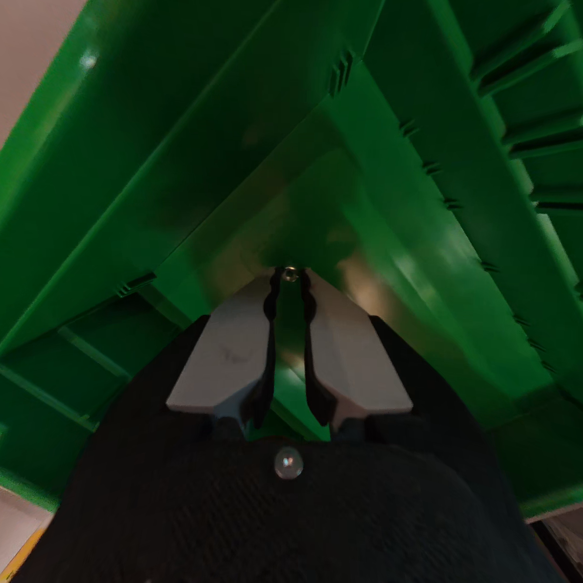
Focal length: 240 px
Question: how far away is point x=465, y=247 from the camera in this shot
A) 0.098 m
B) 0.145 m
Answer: B) 0.145 m

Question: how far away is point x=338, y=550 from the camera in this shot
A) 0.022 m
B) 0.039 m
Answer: B) 0.039 m

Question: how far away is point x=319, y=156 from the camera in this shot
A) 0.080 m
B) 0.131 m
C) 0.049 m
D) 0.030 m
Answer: B) 0.131 m

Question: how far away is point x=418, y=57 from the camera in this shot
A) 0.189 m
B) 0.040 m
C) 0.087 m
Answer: C) 0.087 m

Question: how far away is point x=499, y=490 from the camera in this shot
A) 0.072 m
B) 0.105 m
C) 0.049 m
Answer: C) 0.049 m

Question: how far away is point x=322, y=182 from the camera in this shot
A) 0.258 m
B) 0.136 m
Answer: B) 0.136 m

